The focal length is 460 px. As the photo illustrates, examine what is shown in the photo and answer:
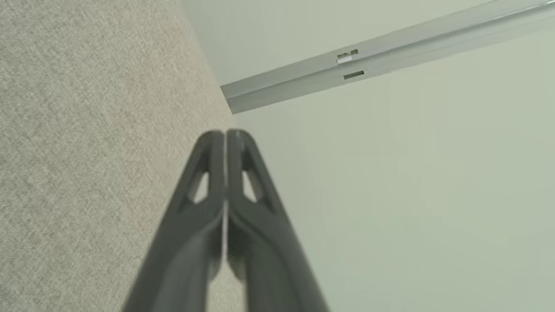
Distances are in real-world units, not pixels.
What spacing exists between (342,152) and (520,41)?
329 millimetres

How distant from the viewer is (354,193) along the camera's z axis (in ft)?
3.01

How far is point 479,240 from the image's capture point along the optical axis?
955 mm

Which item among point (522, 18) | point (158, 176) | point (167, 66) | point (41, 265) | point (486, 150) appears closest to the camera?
point (41, 265)

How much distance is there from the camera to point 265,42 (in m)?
0.74

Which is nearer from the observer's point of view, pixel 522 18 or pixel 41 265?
pixel 41 265

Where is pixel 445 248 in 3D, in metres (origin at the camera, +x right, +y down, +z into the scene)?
(0.322, 0.178, 0.950)

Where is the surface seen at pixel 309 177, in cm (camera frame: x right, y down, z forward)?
(6.1, 4.2, 91.3)

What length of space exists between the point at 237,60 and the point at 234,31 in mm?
56

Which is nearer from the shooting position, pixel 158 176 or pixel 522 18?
pixel 158 176

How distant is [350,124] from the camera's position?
2.723 ft

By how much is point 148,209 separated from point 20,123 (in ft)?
0.32

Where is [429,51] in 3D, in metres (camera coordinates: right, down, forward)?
(0.232, -0.162, 0.727)

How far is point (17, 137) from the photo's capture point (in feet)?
0.57

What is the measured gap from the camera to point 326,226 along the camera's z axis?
0.98 metres

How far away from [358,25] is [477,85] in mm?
216

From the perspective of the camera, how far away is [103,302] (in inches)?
8.10

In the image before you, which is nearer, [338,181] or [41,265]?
[41,265]

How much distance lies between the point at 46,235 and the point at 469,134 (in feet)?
2.51

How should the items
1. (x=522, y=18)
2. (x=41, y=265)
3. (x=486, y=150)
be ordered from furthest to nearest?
(x=486, y=150), (x=522, y=18), (x=41, y=265)

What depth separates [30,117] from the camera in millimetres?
183

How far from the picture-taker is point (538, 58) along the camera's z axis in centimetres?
72.2

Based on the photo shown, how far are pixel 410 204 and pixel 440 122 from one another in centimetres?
18.6
